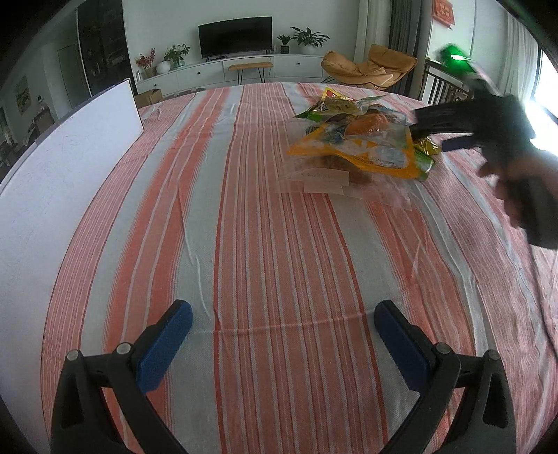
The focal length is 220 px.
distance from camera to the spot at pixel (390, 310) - 3.6 inches
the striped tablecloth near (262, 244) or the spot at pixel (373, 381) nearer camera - the spot at pixel (373, 381)
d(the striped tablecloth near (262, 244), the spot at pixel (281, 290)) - 1.3 inches
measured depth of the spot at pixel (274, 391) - 3.3 inches
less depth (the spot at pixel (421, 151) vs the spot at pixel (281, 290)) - the spot at pixel (281, 290)
